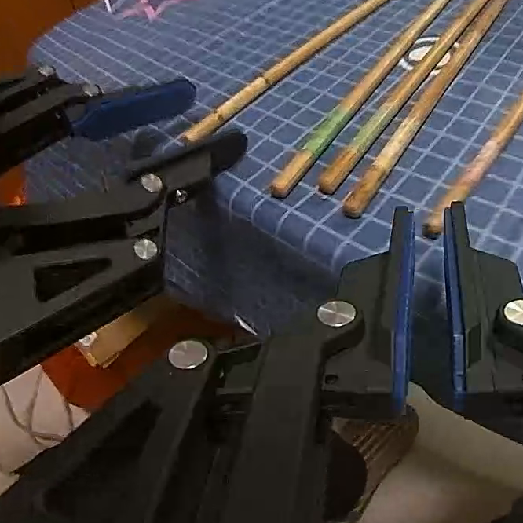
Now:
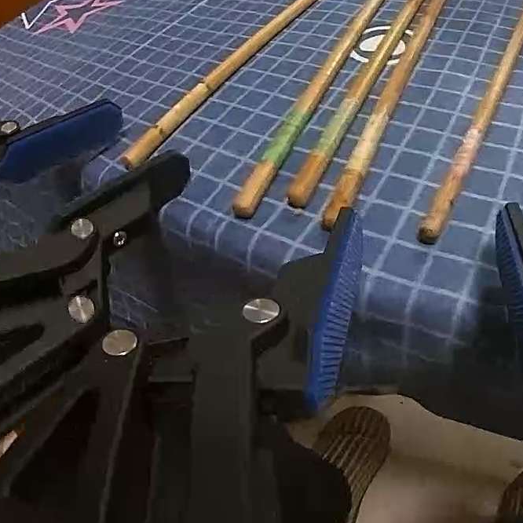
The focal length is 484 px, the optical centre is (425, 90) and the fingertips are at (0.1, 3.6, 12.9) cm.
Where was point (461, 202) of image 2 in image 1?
[468, 205]
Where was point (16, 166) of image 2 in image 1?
[93, 126]
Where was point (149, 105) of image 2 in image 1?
[213, 92]
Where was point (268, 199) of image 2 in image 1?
[303, 184]
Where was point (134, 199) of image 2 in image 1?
[196, 165]
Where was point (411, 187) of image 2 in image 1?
[427, 186]
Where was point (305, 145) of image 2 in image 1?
[343, 141]
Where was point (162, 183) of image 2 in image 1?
[220, 155]
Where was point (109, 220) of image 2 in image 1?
[175, 178]
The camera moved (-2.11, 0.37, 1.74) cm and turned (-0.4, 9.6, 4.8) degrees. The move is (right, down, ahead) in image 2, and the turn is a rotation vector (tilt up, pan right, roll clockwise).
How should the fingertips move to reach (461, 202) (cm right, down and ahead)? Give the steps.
Same point in image 1: (468, 205)
Lens distortion: small
Corrected for the turn = (468, 205) rotated by (0.4, -9.6, -4.8) degrees = (396, 201)
Parallax in x = 396 − 461 = -65 px
Pixels from centre = 396 − 425 = -29 px
Depth = (focal length × move right − pixels from centre × move ahead) / parallax = (484 × (-2.11) − (-29) × 1.74) / (-65) = (-1021.24 − (-50.46)) / (-65) = -970.78 / (-65) = 14.9 cm
Right of the camera = (x − centre x) × depth / focal length = (461 − 425) × 14.9 / 484 = 1.1 cm
Down from the camera = (y − centre y) × depth / focal length = (202 − 90) × 14.9 / 484 = 3.4 cm
Offset = (right, down, depth) − fingertips = (1.1, 3.4, 14.9) − (0.1, 3.6, 12.9) = (1.0, -0.2, 2.0) cm
Would the fingertips close on that exact spot? no
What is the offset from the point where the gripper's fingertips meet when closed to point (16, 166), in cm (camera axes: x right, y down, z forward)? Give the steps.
Same point in image 1: (93, 126)
Lens distortion: too large to triangulate
Depth by eye ≈ 12.5 cm
Right of the camera ≈ -14.6 cm
Down from the camera ≈ 2.7 cm
Offset = (right, down, depth) − fingertips = (-14.6, 2.7, 12.5) − (0.1, 3.6, 12.9) = (-14.7, -0.9, -0.4) cm
Would the fingertips close on that exact spot? no
